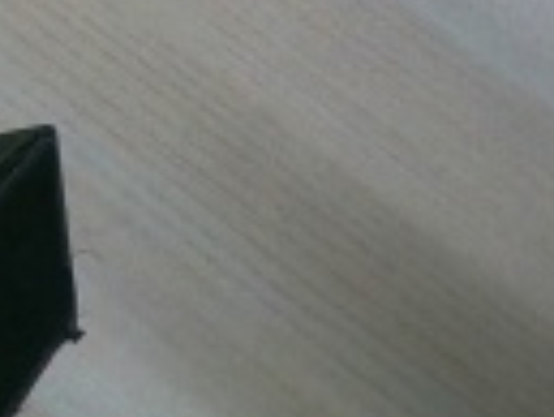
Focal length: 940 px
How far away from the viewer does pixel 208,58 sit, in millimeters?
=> 150 millimeters.
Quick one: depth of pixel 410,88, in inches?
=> 5.7 inches.
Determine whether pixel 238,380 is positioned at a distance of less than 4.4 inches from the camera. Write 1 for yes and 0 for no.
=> 0
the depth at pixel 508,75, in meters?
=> 0.142 meters.
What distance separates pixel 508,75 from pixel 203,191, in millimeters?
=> 51 millimeters.
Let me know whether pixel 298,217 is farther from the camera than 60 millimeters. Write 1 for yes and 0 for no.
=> 1
